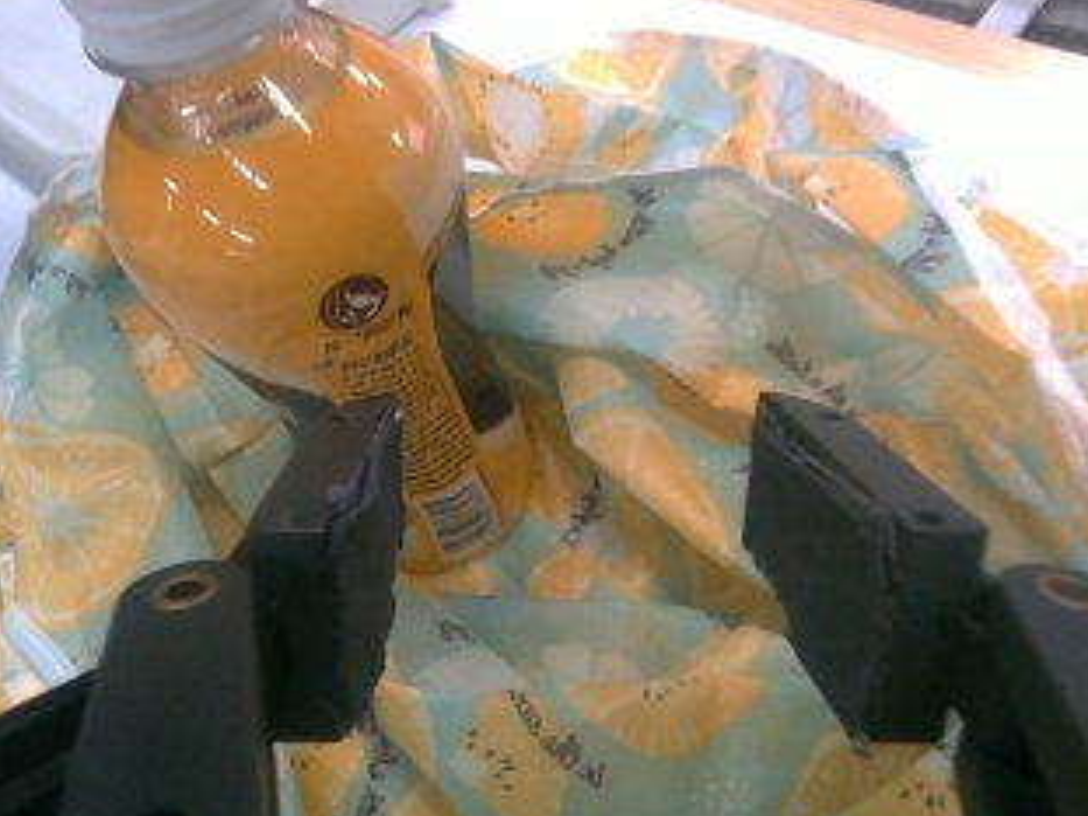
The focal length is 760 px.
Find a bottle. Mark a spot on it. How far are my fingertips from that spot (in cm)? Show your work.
Where the fingertips would meet: at (573, 453), depth ~ 11.2 cm
Bottle: at (285, 222), depth ~ 11.0 cm
Ahead = object depth - fingertip depth = 11.0 - 11.2 = -0.2 cm
Right of the fingertips ~ -4.2 cm
Down from the fingertips ~ -3.3 cm
Distance = sqrt(ahead**2 + right**2 + down**2) = sqrt((-0.2)**2 + (-4.2)**2 + (-3.3)**2) = 5.3 cm
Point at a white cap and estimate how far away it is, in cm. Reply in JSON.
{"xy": [152, 29], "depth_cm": 9.9}
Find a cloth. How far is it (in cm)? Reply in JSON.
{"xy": [739, 243], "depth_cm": 19.1}
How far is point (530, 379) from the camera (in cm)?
20.5
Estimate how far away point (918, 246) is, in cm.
15.4
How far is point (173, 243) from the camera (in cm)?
11.2
